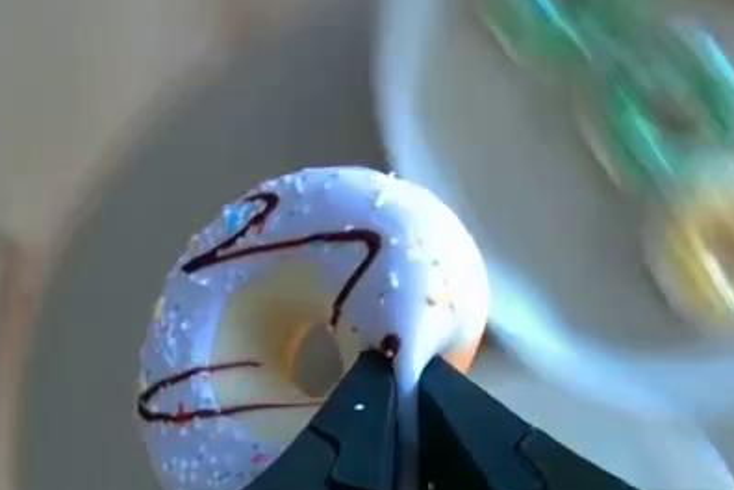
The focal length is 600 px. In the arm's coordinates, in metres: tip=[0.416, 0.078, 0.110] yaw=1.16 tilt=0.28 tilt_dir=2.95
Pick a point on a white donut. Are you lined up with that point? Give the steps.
White donut: at (341, 251)
Going straight down, the gripper lands at: (392, 300)
Error right in the image ≈ -0.011 m
Error up in the image ≈ 0.023 m
Image right, in the arm's axes = (cos(yaw), sin(yaw)) = (cos(1.16), sin(1.16)) = (0.399, 0.917)
Image up, in the arm's axes = (-sin(yaw), cos(yaw)) = (-0.917, 0.399)
Move = error right * image right + error up * image up = -0.011 * (0.399, 0.917) + 0.023 * (-0.917, 0.399) = (-0.025, -0.001) m
New position = tip + move = (0.416, 0.078) + (-0.025, -0.001) = (0.391, 0.077) m
Distance to move = sqrt((-0.025)^2 + (-0.001)^2) = 0.025 m
Lined up (within 0.02 m)? 0.025 >= 0.02, so no
